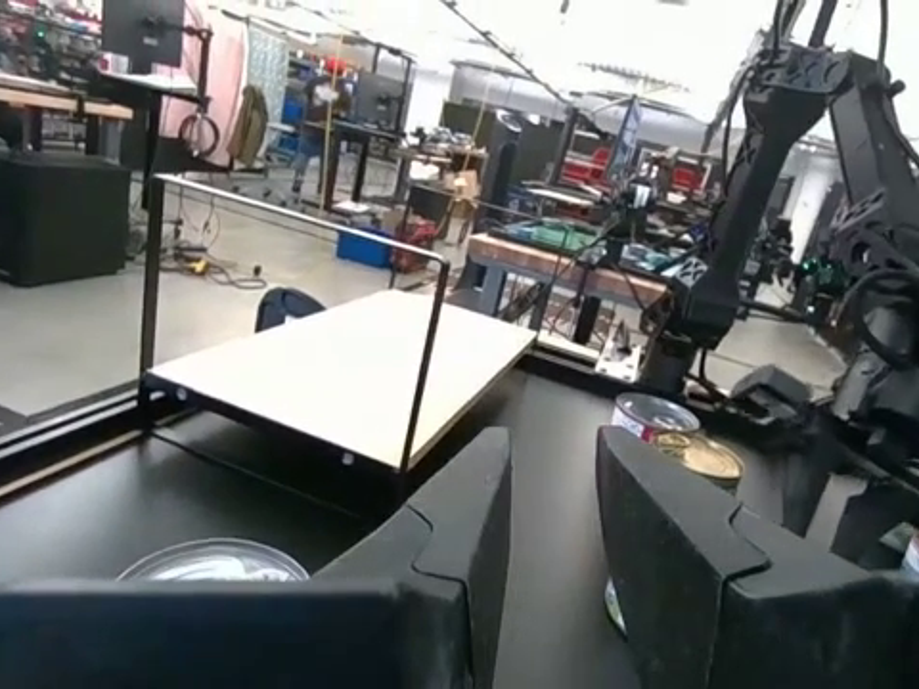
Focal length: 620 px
Distance from the end of the fingers to the silver lid located at <217, 557>, please. Use mm. Answer in JSON.
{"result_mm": 242}

